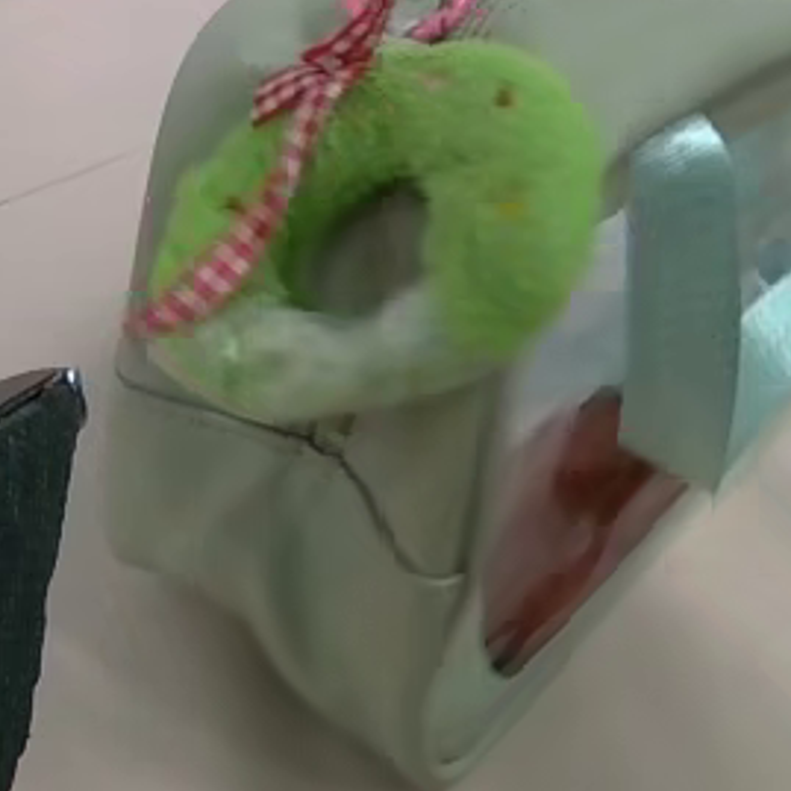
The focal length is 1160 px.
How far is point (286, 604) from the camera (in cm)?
22.3
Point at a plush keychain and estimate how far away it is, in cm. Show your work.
Pixel: (477, 124)
Edges: (235, 409), (529, 53)
Span in pixels = sqrt((529 - 235)^2 + (409 - 53)^2) = 462 px
Physical span: about 7.2 cm
Distance from the camera = focal length * physical span / span in pixels = 1160 * 7.2 / 462 = 18.1 cm
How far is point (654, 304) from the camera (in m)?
0.207
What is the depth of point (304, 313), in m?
0.186
